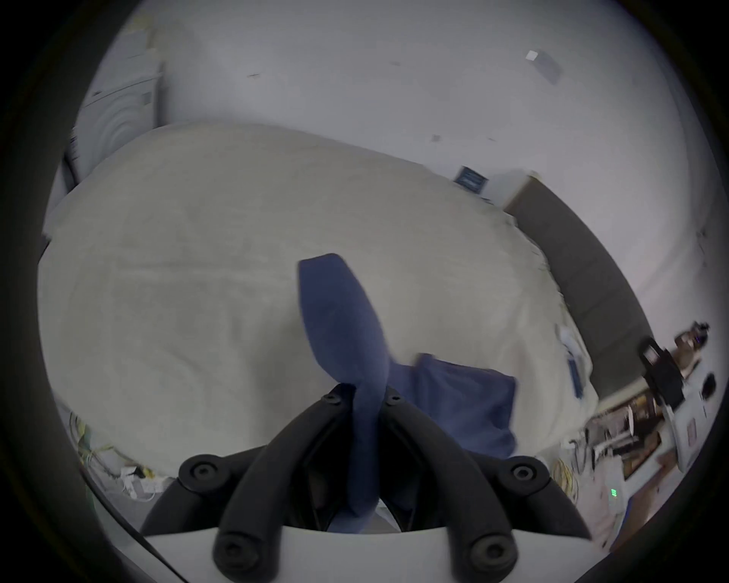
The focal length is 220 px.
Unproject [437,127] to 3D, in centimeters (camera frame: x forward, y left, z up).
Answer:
(81.9, -35.7, 81.3)

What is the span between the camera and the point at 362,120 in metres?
0.818

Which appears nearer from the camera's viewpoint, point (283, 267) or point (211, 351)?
point (211, 351)

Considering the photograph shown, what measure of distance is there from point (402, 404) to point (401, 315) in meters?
0.270

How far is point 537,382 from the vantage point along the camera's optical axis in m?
0.371

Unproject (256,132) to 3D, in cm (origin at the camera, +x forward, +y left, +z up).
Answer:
(66.5, 46.0, 67.4)

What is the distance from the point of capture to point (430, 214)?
0.609m

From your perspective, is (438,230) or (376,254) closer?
(376,254)

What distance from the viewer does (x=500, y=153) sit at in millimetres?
865

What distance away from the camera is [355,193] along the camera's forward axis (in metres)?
0.529

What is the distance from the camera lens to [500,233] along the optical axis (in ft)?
2.453

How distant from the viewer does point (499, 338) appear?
0.406 m

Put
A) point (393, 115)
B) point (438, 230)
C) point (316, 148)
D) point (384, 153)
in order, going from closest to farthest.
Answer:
point (438, 230), point (316, 148), point (393, 115), point (384, 153)

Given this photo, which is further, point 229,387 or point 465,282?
point 465,282

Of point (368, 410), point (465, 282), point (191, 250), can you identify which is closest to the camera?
point (368, 410)

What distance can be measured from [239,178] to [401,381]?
55.3 cm

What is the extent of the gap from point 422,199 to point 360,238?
0.370 metres

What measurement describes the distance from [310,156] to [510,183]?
1144 mm

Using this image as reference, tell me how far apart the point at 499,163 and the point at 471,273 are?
933mm

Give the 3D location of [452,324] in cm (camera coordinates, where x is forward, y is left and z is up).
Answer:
(38.2, -16.5, -6.1)

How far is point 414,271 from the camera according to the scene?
425mm

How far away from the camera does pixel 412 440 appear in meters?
0.062

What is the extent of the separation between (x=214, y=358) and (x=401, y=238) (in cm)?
42.2
